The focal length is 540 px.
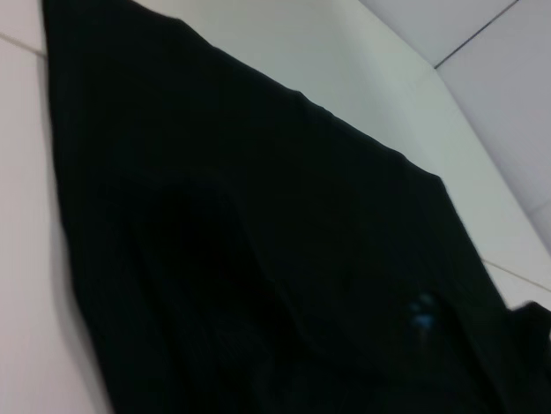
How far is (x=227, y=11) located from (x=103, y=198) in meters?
0.320

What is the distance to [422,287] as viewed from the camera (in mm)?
466

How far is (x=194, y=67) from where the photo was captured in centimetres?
40.4

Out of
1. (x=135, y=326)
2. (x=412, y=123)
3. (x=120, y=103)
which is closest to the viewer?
(x=135, y=326)

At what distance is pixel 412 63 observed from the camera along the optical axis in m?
1.025

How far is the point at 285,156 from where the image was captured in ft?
1.399

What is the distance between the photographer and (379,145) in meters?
0.608

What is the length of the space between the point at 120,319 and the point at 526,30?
1.028 meters

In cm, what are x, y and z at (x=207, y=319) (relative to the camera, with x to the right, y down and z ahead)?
(-3.3, 5.5, 26.2)

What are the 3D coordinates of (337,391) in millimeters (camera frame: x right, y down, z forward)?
(34, 103, 300)

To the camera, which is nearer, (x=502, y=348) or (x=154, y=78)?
(x=154, y=78)

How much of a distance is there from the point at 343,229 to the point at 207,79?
6.15 inches

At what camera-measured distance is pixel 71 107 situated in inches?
11.28

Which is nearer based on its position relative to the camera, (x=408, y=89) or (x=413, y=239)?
(x=413, y=239)

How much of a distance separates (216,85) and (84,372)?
0.856ft

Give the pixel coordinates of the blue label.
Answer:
(421, 319)

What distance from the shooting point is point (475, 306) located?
0.525 metres

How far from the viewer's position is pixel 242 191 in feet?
1.160
